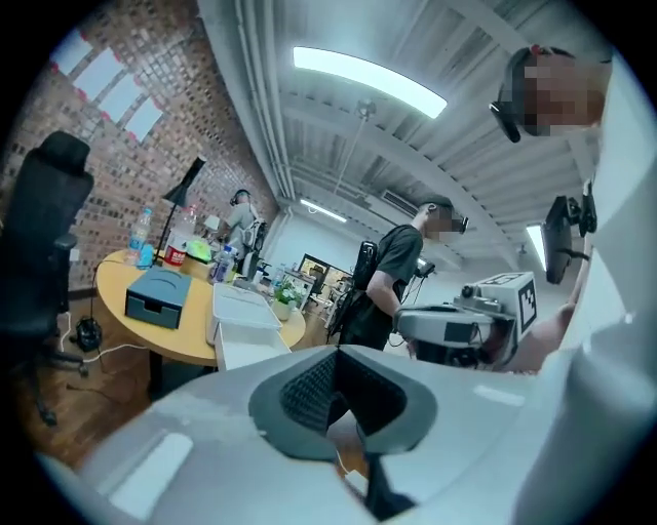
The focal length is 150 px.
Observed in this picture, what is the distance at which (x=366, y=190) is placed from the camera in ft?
9.18

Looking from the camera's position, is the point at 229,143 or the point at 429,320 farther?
the point at 229,143

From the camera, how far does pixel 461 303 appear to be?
0.567 feet

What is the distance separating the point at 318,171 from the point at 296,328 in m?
2.93

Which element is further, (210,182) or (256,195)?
(256,195)

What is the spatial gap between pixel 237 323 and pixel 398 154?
2.26 meters

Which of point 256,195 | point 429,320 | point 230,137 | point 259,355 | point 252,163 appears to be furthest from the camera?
point 256,195

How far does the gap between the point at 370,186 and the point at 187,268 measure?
306.7 cm

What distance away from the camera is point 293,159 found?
2.69m

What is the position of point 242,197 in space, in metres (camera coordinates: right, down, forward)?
(-1.132, -0.855, 1.729)

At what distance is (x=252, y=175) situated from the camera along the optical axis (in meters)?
2.43

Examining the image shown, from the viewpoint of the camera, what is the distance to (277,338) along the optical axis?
0.42 meters

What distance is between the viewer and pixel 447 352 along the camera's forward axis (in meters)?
0.13

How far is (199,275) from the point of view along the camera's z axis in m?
0.63

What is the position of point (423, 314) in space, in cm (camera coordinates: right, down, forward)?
(8.8, 4.8, 13.2)

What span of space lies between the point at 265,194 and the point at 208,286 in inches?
129.94

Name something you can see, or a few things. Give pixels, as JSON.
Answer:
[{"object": "boxes", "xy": [158, 296]}]

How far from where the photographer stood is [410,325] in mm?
134
